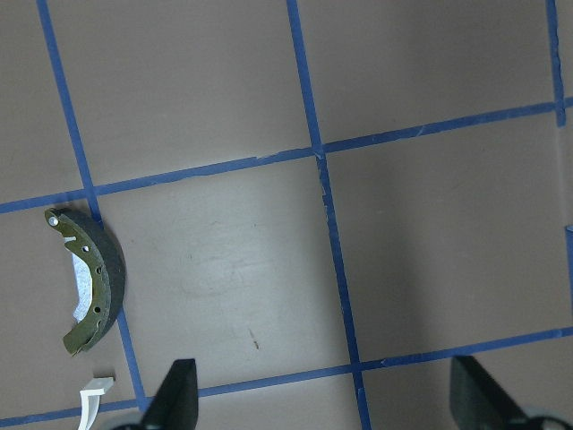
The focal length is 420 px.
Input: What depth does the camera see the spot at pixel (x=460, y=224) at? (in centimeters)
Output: around 42.9 centimeters
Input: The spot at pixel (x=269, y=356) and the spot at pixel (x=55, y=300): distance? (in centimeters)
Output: around 23.9 centimeters
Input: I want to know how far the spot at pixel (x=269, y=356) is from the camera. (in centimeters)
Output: around 45.3 centimeters
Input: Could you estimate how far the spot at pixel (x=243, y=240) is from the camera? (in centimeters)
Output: around 43.5 centimeters
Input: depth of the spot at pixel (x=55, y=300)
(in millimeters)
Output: around 448 millimeters
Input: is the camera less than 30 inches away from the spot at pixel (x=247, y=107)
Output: yes
